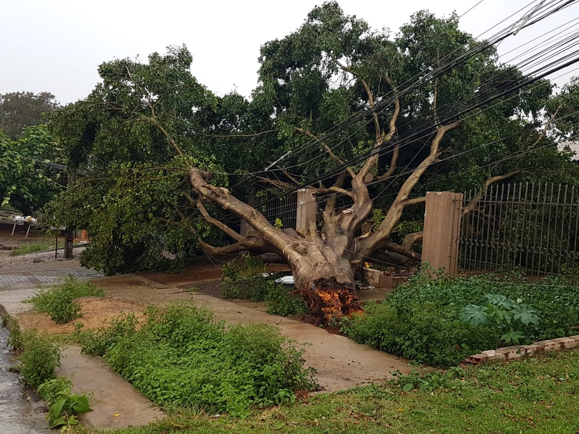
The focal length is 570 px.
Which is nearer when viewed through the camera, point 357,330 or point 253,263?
point 357,330

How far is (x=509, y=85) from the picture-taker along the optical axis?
14878 mm

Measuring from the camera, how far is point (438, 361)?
675 cm

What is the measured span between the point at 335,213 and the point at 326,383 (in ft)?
34.4

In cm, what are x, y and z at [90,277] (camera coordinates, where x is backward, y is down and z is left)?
(-1777, 187, 611)

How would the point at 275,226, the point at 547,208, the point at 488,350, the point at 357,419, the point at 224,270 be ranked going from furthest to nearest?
1. the point at 275,226
2. the point at 224,270
3. the point at 547,208
4. the point at 488,350
5. the point at 357,419

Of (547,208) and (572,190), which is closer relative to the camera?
(572,190)

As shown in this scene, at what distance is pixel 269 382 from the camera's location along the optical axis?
563 cm

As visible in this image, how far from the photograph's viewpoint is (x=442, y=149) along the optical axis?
50.0 ft

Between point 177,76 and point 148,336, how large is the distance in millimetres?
9907

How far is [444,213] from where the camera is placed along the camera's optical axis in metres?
10.8

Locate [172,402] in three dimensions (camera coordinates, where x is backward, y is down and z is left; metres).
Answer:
(-5.57, 1.81, 1.13)

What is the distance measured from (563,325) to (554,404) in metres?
3.08

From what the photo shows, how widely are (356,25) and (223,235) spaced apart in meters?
8.01

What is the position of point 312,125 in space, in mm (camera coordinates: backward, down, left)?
(-16222, -2640, -654)

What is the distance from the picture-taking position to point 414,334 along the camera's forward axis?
7109 millimetres

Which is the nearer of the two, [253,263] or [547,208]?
[547,208]

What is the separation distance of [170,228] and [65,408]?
8.91 meters

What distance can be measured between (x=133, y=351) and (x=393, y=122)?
9.46 meters

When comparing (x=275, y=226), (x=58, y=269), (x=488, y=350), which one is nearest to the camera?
(x=488, y=350)

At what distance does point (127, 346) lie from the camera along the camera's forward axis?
23.9ft

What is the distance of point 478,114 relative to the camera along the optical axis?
13.5 metres

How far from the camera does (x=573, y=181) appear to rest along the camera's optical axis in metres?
13.3
